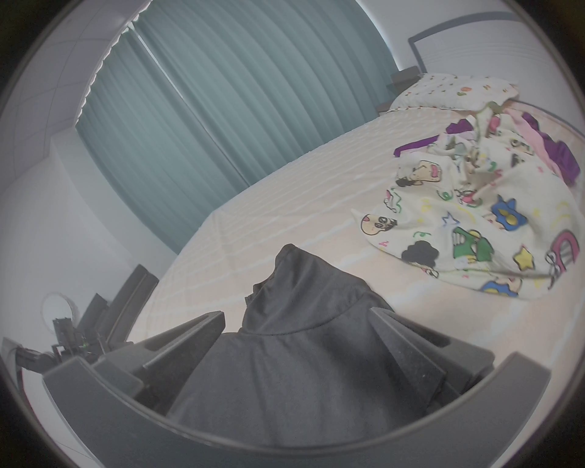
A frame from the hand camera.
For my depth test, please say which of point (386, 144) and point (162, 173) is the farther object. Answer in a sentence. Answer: It would be point (162, 173).
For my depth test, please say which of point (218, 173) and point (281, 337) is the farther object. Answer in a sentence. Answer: It would be point (218, 173).
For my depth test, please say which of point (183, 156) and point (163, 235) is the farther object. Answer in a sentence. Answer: It would be point (163, 235).
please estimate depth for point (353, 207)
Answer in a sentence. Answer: It's roughly 0.3 meters from the lens.
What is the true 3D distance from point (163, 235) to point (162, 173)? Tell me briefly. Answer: Around 1.0 meters.
